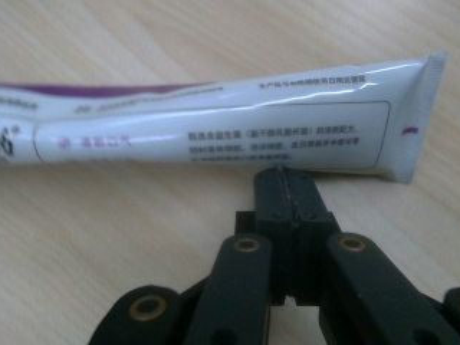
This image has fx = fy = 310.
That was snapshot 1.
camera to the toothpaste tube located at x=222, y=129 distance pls 10.4 centimeters.
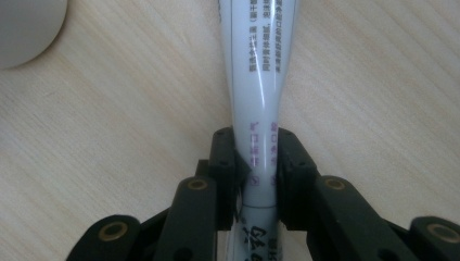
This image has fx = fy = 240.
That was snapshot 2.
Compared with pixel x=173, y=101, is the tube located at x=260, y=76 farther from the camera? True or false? False
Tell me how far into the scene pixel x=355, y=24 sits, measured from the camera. It's 11.2 centimeters away.
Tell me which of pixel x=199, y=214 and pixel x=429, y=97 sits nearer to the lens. Pixel x=199, y=214 is the nearer one.
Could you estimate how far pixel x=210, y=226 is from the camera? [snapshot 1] 11.7 centimeters or so.
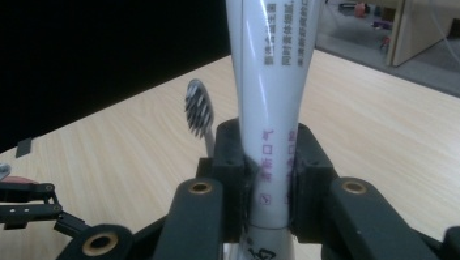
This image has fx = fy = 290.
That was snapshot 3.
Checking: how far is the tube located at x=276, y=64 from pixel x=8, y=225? That's roughly 30.2 centimeters.
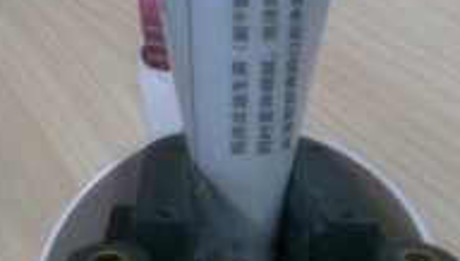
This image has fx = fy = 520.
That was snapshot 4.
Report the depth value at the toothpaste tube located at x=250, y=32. Depth: 6.9 centimeters.
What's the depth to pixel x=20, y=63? 30.5 centimeters from the camera.
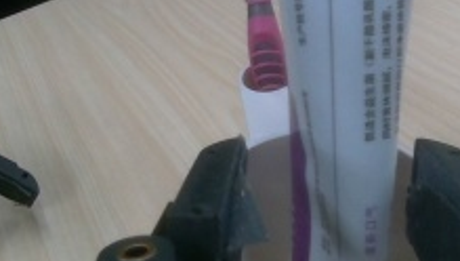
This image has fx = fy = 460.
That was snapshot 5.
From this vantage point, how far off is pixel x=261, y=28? 15.5 centimeters.
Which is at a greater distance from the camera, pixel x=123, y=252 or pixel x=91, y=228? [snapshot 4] Looks like pixel x=91, y=228.
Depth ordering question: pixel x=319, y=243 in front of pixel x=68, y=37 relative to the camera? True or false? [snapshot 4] True
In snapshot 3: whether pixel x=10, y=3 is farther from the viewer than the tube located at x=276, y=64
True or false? True
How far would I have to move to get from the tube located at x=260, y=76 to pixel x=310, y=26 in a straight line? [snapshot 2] About 6.1 centimeters.
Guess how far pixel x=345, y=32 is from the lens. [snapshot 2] It's 11.2 centimeters away.
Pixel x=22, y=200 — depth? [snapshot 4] Around 23.5 centimeters.
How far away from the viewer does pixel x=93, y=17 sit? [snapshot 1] The camera is 14.4 centimeters from pixel x=93, y=17.
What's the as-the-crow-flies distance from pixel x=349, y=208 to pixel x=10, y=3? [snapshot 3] Close to 63.4 centimeters.
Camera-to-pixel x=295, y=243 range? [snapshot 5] Approximately 13.8 centimeters.
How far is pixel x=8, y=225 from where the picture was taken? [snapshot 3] Pixel x=8, y=225 sits about 25.9 centimeters away.
